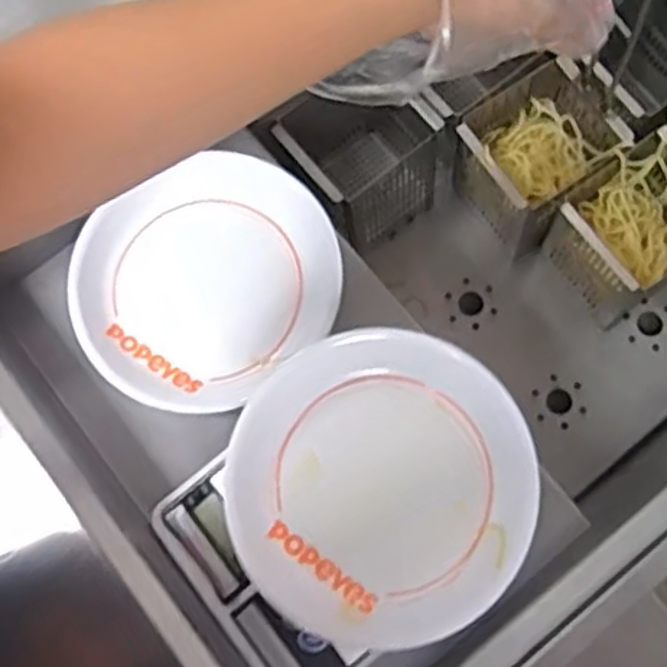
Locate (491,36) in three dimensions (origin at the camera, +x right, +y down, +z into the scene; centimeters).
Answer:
(7.5, -14.1, 40.0)

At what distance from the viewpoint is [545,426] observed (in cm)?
69.6

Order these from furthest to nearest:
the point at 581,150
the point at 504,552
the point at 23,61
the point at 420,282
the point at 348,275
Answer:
the point at 420,282 → the point at 581,150 → the point at 348,275 → the point at 504,552 → the point at 23,61

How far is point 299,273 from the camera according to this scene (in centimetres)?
56.9

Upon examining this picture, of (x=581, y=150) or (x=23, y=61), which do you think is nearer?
(x=23, y=61)

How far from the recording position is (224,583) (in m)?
0.517

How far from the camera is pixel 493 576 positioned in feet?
1.546

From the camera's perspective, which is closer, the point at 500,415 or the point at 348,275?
the point at 500,415

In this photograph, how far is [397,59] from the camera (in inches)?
16.87

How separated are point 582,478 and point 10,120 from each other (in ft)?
1.717

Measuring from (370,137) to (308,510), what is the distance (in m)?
0.383

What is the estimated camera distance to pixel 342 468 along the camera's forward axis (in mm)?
513

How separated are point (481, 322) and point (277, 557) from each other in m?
0.311

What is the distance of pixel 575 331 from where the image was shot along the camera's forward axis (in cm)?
71.4

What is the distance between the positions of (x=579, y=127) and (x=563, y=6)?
10.06 inches

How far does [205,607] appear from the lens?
0.518 m

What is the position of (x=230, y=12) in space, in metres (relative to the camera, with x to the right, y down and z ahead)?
(-0.042, -0.129, 0.342)

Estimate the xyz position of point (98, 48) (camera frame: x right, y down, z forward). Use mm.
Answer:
(-88, -107, 322)

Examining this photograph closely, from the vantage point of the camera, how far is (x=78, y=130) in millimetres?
320

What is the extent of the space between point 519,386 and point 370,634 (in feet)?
0.982

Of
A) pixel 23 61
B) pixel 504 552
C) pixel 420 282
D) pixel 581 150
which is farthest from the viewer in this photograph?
pixel 420 282

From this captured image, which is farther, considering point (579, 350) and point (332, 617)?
point (579, 350)

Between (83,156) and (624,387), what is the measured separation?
512 mm
